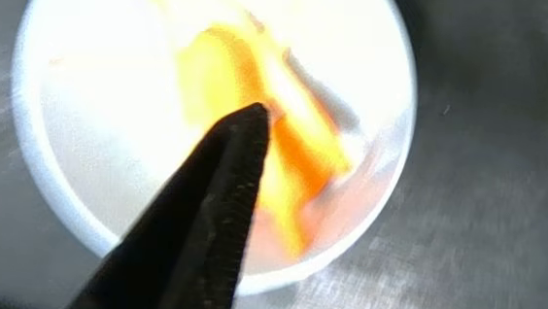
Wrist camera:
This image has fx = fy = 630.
Estimate the distance between the camera and the white bowl seen at 106,89.
Answer: 0.229 meters.
What's the range from the camera to pixel 3,143?
Answer: 0.256 meters.
How far off is pixel 143,17 from whoever took this picture?
Answer: 0.222 meters.
What distance is pixel 44,48 from the camera at?
Answer: 0.217 meters.
Where along the depth axis is pixel 423,103, counting from the camera?
Answer: 0.220 meters.
